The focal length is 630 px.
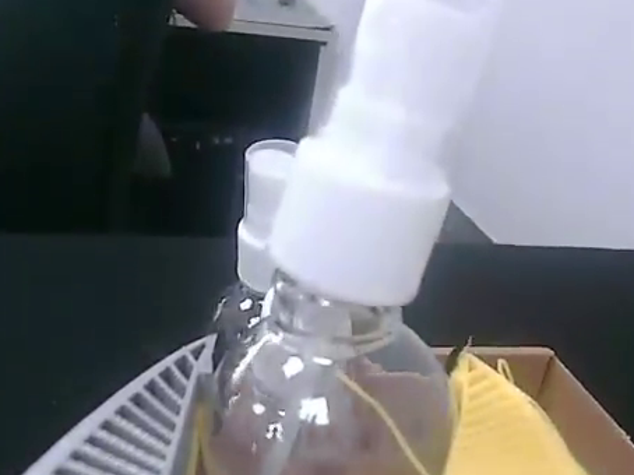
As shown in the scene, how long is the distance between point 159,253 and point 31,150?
247 millimetres

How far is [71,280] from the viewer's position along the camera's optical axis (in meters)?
0.394

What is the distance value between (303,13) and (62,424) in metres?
1.324

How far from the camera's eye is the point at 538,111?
1019 millimetres

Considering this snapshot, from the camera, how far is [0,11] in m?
0.531

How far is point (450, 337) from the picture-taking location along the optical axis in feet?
1.341

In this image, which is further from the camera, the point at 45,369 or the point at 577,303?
the point at 577,303

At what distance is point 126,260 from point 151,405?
338 mm

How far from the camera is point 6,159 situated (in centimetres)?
60.0

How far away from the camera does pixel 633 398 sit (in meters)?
0.380

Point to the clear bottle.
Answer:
(321, 442)

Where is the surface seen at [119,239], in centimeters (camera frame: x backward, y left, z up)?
(-45.0, 14.1, -0.1)

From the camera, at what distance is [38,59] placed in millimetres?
559

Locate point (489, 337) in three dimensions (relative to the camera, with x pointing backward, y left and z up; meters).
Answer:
(-0.418, -0.112, -0.065)

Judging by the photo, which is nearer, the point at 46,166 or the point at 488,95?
the point at 46,166

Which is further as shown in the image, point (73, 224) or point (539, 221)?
point (539, 221)

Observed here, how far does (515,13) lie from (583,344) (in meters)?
0.782

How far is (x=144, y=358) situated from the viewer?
336 mm
